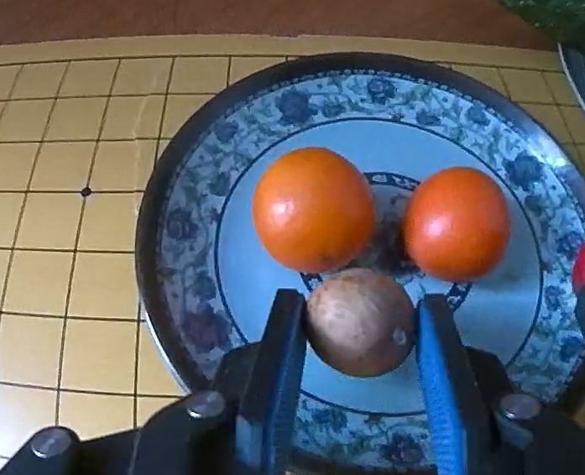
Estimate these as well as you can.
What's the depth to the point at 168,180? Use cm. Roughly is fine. Looking through the camera, the point at 168,180 is about 15 centimetres away.
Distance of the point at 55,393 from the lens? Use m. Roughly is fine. Looking through the camera, the point at 55,393 is about 0.13 metres away.
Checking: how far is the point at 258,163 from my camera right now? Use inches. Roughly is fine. Measured from the camera, the point at 258,163 is 7 inches away.
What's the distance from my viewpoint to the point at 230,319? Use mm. Looking through the camera, the point at 230,319 is about 142 millimetres away.
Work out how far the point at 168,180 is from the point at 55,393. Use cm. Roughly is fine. Taking depth into account, the point at 168,180 and the point at 55,393 are 7 centimetres apart.
